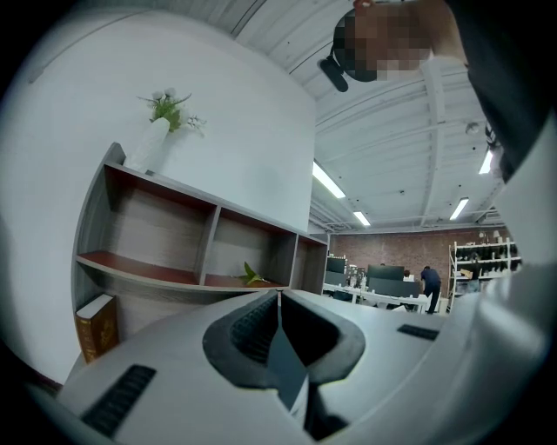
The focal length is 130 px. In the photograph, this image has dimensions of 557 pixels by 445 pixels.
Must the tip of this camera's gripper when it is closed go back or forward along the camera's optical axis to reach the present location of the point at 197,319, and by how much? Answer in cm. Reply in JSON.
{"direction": "back", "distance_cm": 5.2}

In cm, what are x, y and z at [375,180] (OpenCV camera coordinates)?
(204.7, -92.7, 228.1)

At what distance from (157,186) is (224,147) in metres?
0.338

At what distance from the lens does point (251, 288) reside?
36.7 centimetres

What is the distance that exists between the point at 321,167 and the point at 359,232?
3942mm

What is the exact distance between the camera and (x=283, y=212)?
26.47 inches

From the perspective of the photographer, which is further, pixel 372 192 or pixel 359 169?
pixel 372 192

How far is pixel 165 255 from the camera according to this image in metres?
0.324

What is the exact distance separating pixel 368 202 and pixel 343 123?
250.9 cm

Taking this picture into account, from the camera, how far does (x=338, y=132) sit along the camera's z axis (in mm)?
1572

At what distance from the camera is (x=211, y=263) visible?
1.377 ft

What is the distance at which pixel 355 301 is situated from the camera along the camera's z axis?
6.321 feet

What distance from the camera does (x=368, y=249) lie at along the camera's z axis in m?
4.304

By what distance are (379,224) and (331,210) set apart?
1989 mm

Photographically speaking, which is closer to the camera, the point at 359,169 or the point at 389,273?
the point at 389,273

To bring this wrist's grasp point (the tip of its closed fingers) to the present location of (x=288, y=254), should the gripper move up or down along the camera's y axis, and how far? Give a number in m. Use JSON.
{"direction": "down", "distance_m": 0.064}

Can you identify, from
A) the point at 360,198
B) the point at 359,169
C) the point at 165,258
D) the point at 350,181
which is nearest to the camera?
the point at 165,258

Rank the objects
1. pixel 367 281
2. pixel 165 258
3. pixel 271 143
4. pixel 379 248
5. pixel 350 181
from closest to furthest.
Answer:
pixel 165 258
pixel 271 143
pixel 367 281
pixel 350 181
pixel 379 248

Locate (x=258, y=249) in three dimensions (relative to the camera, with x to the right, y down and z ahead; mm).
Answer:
(-78, 108, 552)

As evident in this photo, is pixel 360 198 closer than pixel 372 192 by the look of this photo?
No

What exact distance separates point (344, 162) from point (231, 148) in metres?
2.284

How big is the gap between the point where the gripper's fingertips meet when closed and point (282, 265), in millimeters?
422

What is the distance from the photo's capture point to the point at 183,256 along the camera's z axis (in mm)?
360

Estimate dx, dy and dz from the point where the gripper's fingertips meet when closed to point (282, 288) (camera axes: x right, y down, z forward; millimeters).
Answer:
(11, 179, 335)

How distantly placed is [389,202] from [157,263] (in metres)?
4.204

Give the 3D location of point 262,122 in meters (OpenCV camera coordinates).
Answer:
(-0.082, -0.575, 0.621)

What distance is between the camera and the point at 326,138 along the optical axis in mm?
1728
